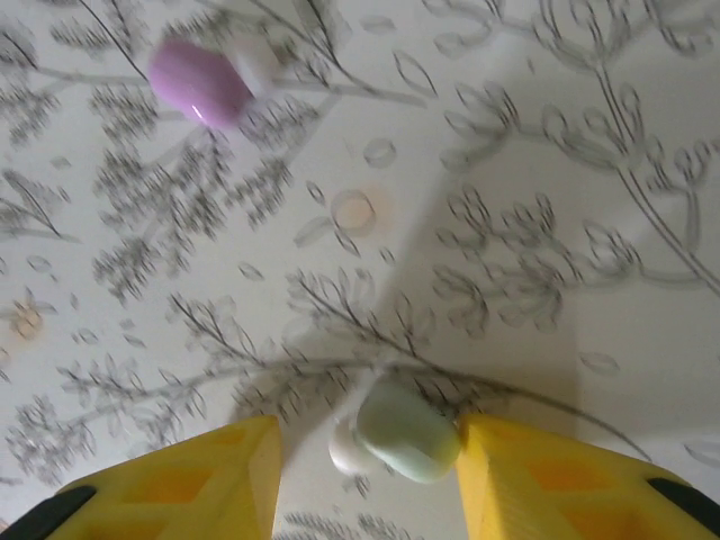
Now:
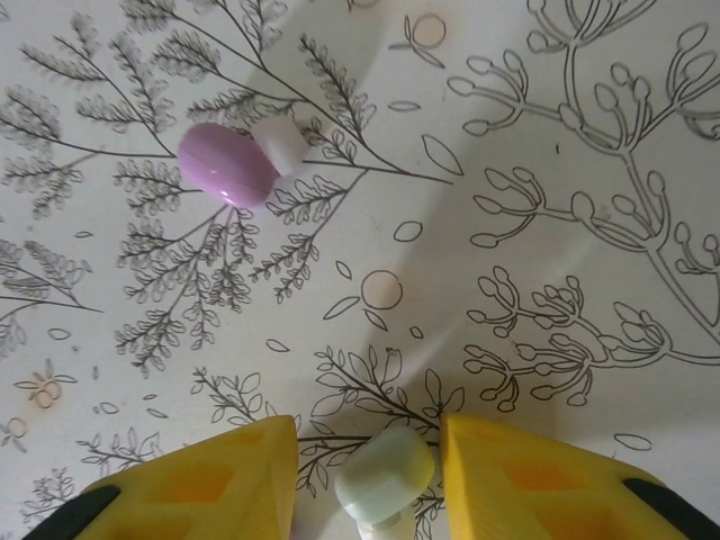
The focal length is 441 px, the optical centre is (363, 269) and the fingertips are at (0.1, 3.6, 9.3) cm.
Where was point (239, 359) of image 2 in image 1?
[213, 285]
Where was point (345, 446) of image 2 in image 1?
[316, 370]
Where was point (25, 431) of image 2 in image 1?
[7, 360]
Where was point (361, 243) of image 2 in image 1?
[332, 164]
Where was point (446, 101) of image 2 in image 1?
[420, 20]
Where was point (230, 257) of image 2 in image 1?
[203, 181]
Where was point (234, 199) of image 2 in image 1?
[207, 118]
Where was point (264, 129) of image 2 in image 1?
[237, 48]
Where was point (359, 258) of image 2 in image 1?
[330, 178]
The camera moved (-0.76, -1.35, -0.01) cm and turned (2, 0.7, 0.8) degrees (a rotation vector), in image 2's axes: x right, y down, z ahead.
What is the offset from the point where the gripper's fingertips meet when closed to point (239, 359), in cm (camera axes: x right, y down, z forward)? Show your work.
Same point in image 1: (213, 285)
Lens distortion: small
Without the rotation = (213, 285) rotated by (-2, -0.7, -0.8) degrees = (207, 303)
Shift in y = 303 - 359 = -56 px
Pixels from centre = 303 - 269 = 34 px
Depth = (focal length · move down - pixels from centre · move ahead) / shift = (441 · (-1.35) - 34 · (-0.01)) / (-56) = (-595.35 - (-0.34)) / (-56) = -595.01 / (-56) = 10.6 cm
Right of the camera = (x - centre x) · depth / focal length = (239 - 363) · 10.6 / 441 = -3.0 cm
Down from the camera = (y - centre y) · depth / focal length = (359 - 269) · 10.6 / 441 = 2.2 cm
Offset = (right, down, depth) - fingertips = (-3.0, 2.2, 10.6) - (0.1, 3.6, 9.3) = (-3.1, -1.4, 1.3) cm
Between the fingers? no
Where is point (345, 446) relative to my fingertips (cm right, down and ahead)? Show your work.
Same point in image 1: (316, 370)
Lens distortion: small
Without the rotation = (316, 370) rotated by (-2, -0.7, -0.8) degrees = (312, 387)
Shift in y = 387 - 446 = -59 px
Pixels from centre = 387 - 269 = 118 px
Depth = (focal length · move down - pixels from centre · move ahead) / shift = (441 · (-1.35) - 118 · (-0.01)) / (-59) = (-595.35 - (-1.18)) / (-59) = -594.17 / (-59) = 10.1 cm
Right of the camera = (x - centre x) · depth / focal length = (345 - 363) · 10.1 / 441 = -0.4 cm
Down from the camera = (y - centre y) · depth / focal length = (446 - 269) · 10.1 / 441 = 4.1 cm
Offset = (right, down, depth) - fingertips = (-0.4, 4.1, 10.1) - (0.1, 3.6, 9.3) = (-0.5, 0.5, 0.8) cm
Between the fingers? yes
